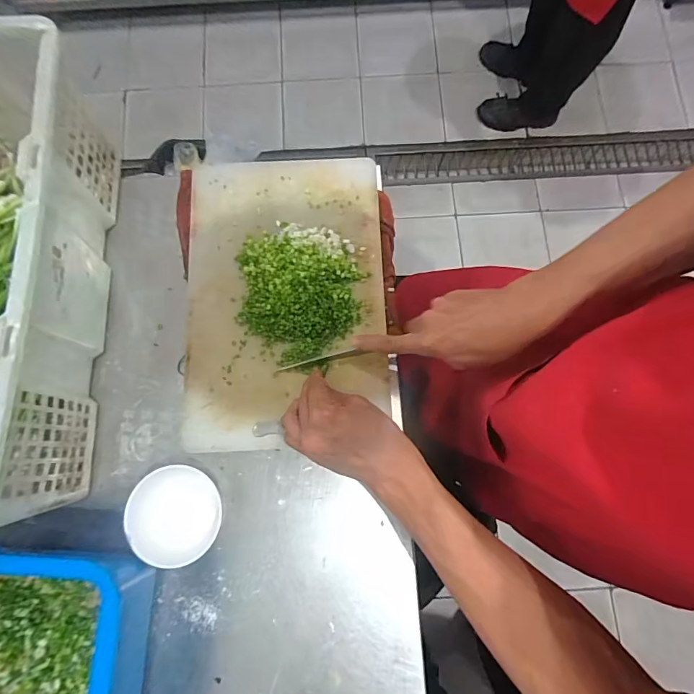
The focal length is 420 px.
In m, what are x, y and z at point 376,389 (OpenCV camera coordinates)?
(0.033, 0.046, 0.462)

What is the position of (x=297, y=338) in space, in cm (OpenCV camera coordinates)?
(-5.6, -0.9, 47.5)

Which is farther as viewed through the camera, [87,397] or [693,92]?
[693,92]

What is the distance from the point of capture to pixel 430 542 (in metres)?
0.346

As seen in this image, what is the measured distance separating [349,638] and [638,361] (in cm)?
36.8

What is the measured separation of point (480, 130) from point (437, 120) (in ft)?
0.559

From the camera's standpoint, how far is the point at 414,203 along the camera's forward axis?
149.0 cm

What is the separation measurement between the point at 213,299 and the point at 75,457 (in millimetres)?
216

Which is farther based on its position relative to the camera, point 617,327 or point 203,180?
point 203,180

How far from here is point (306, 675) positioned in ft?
1.359

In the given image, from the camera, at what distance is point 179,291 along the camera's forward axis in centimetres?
51.0

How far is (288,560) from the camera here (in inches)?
17.41

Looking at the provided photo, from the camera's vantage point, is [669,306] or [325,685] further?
[325,685]

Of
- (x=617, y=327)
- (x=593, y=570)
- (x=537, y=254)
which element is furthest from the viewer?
(x=537, y=254)

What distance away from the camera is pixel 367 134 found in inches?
64.22

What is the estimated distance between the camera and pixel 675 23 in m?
1.517

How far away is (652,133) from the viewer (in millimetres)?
1539

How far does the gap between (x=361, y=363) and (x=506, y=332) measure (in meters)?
0.159

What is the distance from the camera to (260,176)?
0.521m

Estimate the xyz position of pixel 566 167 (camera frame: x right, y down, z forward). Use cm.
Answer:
(84.9, -69.5, 162.8)

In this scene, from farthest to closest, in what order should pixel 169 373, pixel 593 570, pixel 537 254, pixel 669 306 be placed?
pixel 537 254 → pixel 169 373 → pixel 593 570 → pixel 669 306

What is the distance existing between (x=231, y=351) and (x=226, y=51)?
5.830 feet

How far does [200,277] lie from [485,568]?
414 millimetres
